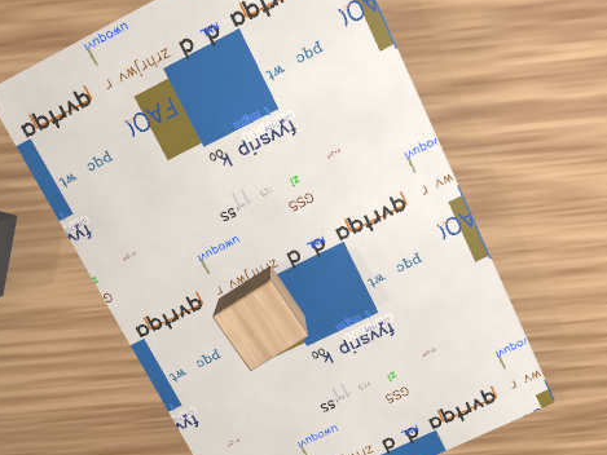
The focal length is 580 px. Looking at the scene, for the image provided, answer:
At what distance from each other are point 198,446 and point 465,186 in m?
0.182

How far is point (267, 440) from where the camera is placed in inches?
11.24

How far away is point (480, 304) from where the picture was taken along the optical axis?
27.9 cm

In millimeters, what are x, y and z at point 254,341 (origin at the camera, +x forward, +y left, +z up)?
(246, 21, -49)

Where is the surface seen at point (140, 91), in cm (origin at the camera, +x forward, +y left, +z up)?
(25.6, 7.2, 6.0)

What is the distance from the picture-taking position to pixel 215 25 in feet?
0.829

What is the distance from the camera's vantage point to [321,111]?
0.856ft

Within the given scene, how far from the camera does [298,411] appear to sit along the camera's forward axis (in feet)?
0.931

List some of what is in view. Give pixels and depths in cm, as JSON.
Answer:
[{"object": "block", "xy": [260, 318], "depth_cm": 24.5}, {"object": "book", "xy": [298, 184], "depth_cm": 26.6}]

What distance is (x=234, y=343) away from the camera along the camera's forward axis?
0.807ft

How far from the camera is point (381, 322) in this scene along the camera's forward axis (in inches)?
10.95

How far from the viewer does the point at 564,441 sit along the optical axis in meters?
0.309
